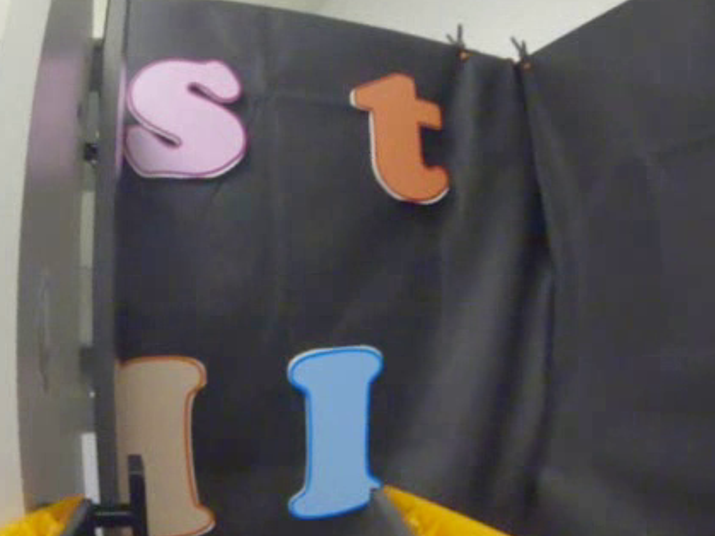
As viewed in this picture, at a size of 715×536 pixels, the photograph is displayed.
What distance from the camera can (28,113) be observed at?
0.447 feet

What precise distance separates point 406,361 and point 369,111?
472mm

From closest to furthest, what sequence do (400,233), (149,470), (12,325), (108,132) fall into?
(12,325) → (108,132) → (149,470) → (400,233)

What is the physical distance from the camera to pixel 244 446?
745 mm

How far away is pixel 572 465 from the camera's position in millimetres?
883

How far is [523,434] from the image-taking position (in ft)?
3.04

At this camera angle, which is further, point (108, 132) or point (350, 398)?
point (350, 398)

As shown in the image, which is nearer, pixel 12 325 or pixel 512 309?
pixel 12 325

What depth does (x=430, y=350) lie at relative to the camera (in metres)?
0.89

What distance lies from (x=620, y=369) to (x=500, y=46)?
0.81m

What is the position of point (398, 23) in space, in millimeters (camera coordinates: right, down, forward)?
(190, -978, 1775)

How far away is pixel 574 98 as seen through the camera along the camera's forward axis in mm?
950

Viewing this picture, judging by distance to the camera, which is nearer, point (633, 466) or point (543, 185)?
point (633, 466)

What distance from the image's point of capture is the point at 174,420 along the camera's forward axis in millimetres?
705

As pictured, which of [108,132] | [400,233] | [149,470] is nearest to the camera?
[108,132]

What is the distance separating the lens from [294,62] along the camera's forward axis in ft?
2.84

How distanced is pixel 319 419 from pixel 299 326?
164mm

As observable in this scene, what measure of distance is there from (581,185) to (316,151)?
0.49 meters

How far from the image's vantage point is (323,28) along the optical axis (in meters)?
0.91

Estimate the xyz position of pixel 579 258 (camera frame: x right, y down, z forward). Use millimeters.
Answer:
(406, -20, 937)

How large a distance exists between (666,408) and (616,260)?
0.29m

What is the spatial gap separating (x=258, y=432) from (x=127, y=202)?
16.75 inches

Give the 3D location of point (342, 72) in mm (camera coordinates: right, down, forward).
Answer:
(-13, -385, 900)
